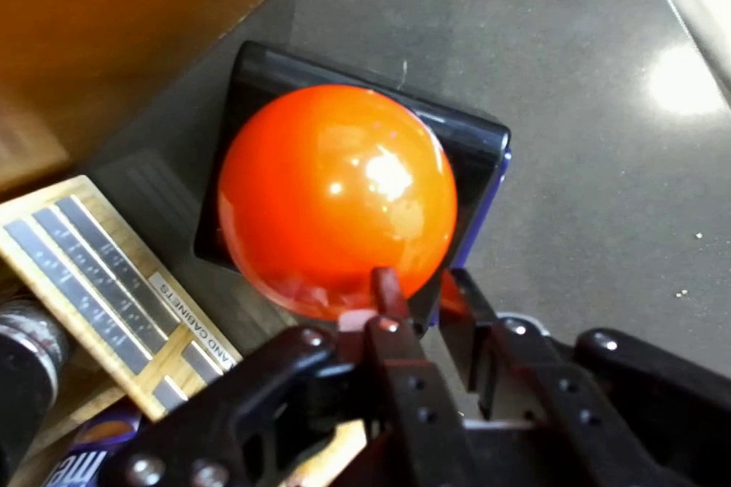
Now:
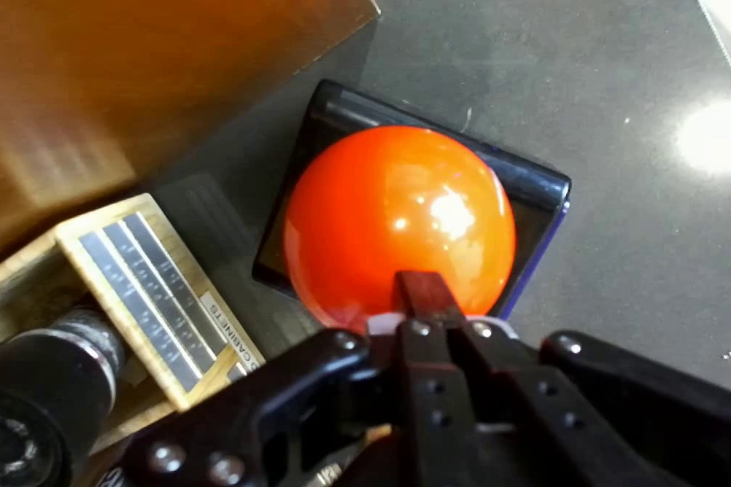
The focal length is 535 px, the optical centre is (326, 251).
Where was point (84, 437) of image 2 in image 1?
[21, 430]
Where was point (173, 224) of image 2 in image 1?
[115, 206]
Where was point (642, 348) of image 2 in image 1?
[596, 294]
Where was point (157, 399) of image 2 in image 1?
[107, 385]
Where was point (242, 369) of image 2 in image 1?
[198, 348]
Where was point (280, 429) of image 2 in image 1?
on the gripper
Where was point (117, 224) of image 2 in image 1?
[49, 209]
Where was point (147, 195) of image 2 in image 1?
[83, 176]
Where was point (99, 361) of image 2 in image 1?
[35, 351]
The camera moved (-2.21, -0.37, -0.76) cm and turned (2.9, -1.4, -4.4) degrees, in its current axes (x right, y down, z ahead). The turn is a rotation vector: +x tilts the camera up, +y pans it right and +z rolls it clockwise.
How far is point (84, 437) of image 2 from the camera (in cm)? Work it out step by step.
Match in image 1: (21, 430)
Lens distortion: small
With the camera's turn undone = (21, 430) rotated by (-2.9, 1.4, 4.4) degrees = (19, 434)
Shift in x = 19 - 84 = -65 px
Pixels from centre = 19 - 326 = -307 px
Depth = (focal length * move right - pixels from centre * move ahead) / shift = (535 * (-2.21) - (-307) * (-0.76)) / (-65) = (-1182.35 - 233.32) / (-65) = -1415.67 / (-65) = 21.8 cm
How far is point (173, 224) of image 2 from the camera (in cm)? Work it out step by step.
Match in image 1: (115, 206)
Lens distortion: small
With the camera's turn undone = (115, 206) rotated by (-2.9, 1.4, 4.4) degrees = (134, 218)
Shift in x = 134 - 173 = -39 px
Pixels from centre = 134 - 326 = -192 px
Depth = (focal length * move right - pixels from centre * move ahead) / shift = (535 * (-2.21) - (-192) * (-0.76)) / (-39) = (-1182.35 - 145.92) / (-39) = -1328.27 / (-39) = 34.1 cm
